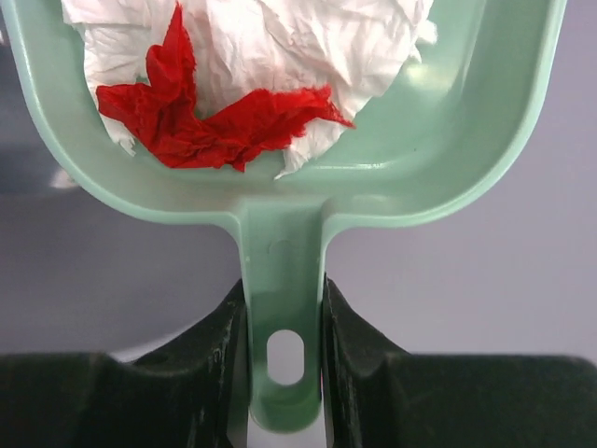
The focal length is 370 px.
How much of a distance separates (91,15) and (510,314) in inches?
12.34

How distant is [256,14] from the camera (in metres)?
0.111

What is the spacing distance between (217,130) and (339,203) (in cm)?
4.7

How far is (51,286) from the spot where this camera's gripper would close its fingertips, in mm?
253

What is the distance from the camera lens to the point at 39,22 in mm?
97

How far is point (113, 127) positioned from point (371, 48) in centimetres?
8.5

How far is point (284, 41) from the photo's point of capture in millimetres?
113

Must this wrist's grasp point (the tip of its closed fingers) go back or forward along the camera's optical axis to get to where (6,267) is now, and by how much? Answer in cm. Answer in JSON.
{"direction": "forward", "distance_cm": 15.0}

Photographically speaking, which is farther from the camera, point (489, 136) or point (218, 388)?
point (489, 136)

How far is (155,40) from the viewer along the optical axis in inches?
4.50

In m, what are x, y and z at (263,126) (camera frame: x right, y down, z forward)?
(-0.012, -0.031, 0.116)

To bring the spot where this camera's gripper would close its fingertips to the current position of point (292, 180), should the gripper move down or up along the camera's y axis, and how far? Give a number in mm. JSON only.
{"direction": "up", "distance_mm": 35}

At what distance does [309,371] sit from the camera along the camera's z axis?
0.415 ft

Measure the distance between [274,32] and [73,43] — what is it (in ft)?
0.198

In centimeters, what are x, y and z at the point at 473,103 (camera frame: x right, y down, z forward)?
(5.3, -3.8, 11.3)

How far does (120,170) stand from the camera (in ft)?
0.359

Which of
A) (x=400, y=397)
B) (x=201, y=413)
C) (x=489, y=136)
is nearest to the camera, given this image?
(x=400, y=397)

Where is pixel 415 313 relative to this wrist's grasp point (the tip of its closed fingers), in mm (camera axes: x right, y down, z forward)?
(96, 49, 138)

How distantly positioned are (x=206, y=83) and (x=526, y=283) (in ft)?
0.898

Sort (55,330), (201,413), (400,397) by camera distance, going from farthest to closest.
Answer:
(55,330)
(201,413)
(400,397)

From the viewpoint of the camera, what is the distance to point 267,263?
114mm

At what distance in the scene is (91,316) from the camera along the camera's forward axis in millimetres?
304

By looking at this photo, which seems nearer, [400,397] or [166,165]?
[400,397]

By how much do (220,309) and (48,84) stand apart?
3.03 inches

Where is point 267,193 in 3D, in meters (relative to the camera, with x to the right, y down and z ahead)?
(-0.010, -0.010, 0.111)

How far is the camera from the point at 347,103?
0.386 feet

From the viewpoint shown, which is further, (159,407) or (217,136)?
(217,136)
